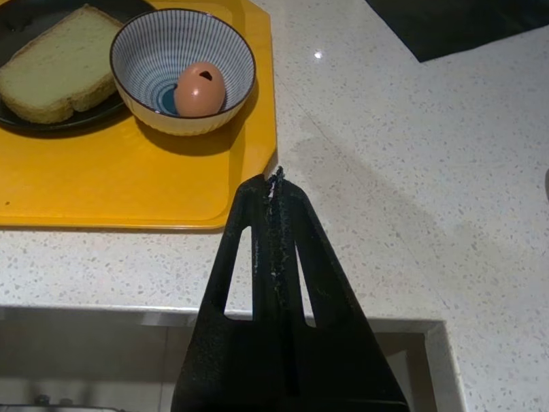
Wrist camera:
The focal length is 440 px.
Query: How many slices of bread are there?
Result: There is one slice of bread.
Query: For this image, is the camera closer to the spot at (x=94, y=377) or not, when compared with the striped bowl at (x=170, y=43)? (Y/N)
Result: N
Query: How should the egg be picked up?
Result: Grip it gently around its sides, as the shell could crack if squeezed too hard.
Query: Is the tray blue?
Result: No, the tray is yellow.
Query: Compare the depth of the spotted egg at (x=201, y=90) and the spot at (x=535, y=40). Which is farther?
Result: The spot at (x=535, y=40)
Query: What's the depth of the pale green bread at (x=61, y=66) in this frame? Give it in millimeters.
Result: 382 mm
